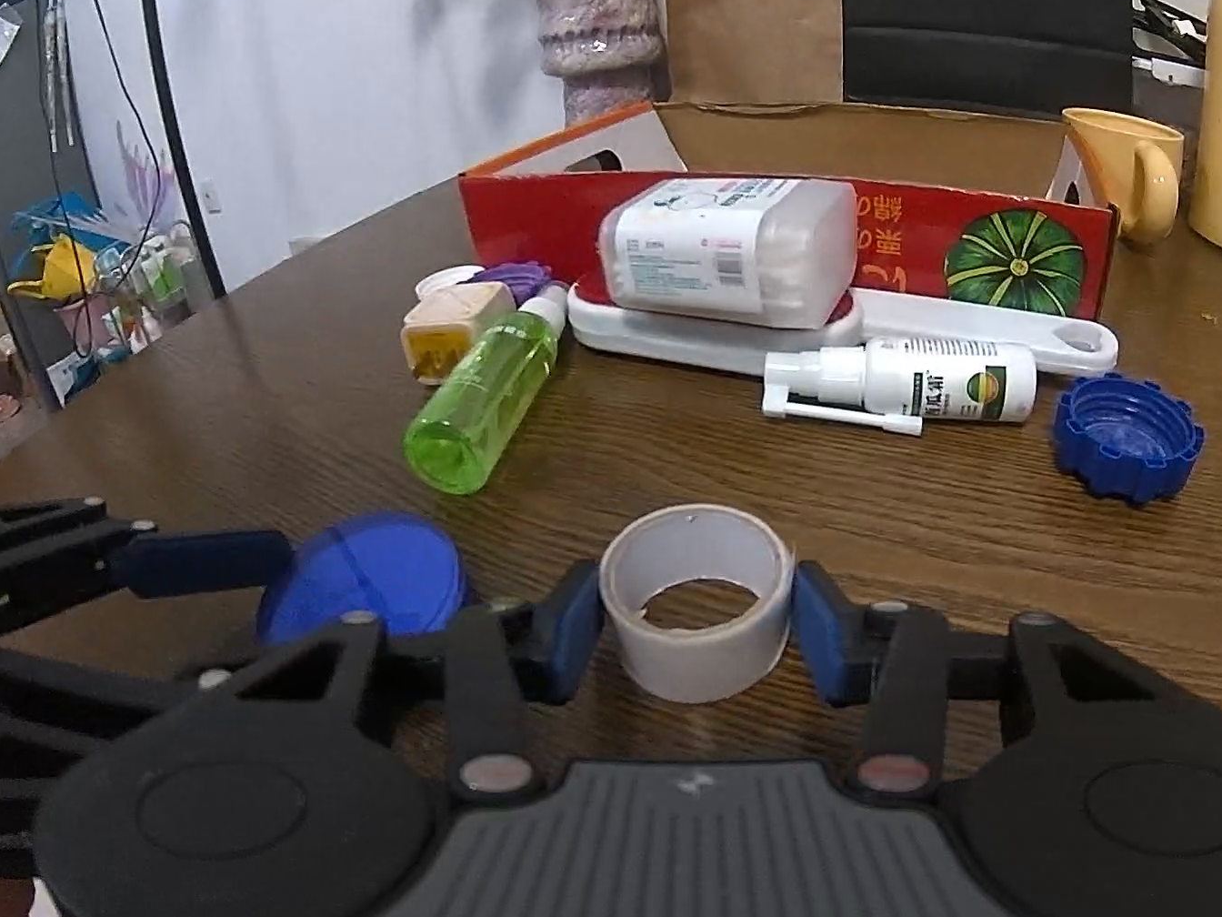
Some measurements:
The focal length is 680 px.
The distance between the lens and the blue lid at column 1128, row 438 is 19.0 cm.
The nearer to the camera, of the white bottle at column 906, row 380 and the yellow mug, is the white bottle.
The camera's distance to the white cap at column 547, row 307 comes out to 28.8 cm.
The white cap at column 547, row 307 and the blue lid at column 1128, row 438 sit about 23.6 cm from each other.
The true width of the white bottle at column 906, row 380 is 3.2 cm.
